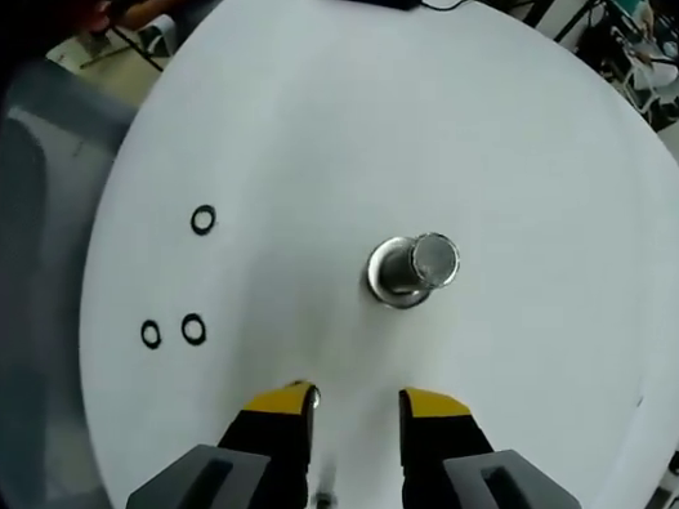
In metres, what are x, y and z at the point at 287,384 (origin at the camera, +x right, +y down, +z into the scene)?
(-0.029, 0.072, 0.139)

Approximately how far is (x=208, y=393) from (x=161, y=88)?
0.825 ft

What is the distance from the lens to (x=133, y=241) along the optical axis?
151 mm

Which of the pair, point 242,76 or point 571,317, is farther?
point 242,76

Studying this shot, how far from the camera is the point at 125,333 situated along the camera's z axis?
0.141 meters

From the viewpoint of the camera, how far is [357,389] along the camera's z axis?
0.457 ft

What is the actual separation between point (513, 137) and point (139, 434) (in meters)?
0.365

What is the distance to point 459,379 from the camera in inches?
5.53

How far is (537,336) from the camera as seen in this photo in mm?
145

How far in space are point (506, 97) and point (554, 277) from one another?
15.6cm

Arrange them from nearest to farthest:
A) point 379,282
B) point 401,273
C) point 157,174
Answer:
point 401,273
point 379,282
point 157,174

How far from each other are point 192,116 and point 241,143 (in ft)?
0.186

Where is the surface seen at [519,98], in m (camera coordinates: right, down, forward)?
(0.160, -0.144, 0.177)

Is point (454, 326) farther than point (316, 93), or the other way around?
point (316, 93)

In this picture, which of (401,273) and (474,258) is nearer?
(401,273)

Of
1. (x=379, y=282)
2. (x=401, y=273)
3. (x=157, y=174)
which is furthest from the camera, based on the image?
(x=157, y=174)

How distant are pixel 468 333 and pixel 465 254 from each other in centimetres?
4.7

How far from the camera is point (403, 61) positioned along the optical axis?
0.177m

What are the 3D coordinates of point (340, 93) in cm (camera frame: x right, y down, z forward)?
(0.0, -11.4, 16.9)

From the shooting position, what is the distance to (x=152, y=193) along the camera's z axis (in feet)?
0.512

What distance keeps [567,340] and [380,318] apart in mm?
151

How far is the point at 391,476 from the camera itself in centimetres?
12.9

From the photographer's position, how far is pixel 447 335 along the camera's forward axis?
0.145m
